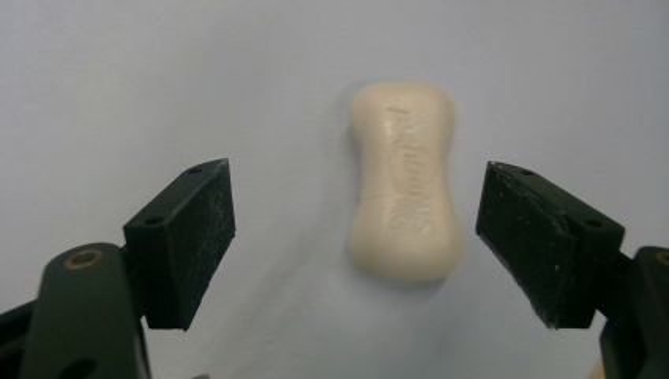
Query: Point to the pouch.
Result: I don't see the pouch anywhere in the frame.
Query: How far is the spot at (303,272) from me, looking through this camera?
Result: 167 mm
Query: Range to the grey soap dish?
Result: I can't answer that: there isn't a grey soap dish in the photo.
